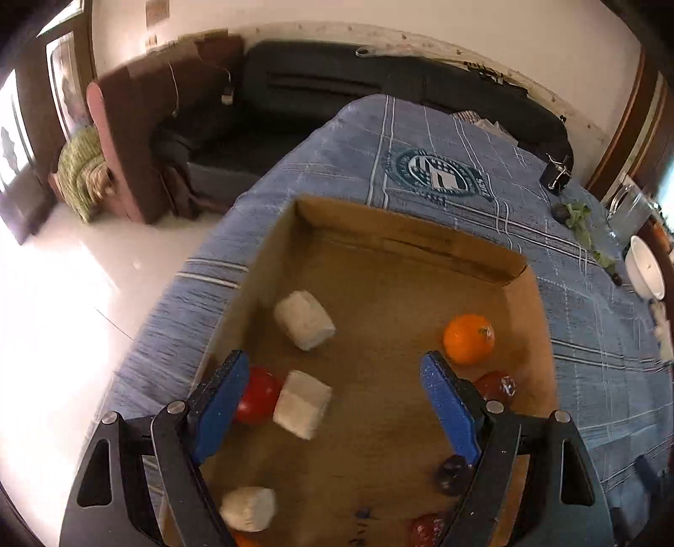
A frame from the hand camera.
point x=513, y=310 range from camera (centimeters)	18
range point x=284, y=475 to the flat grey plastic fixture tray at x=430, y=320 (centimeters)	No flat grey plastic fixture tray in view
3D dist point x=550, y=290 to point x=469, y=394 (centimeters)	23
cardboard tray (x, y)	x=405, y=236
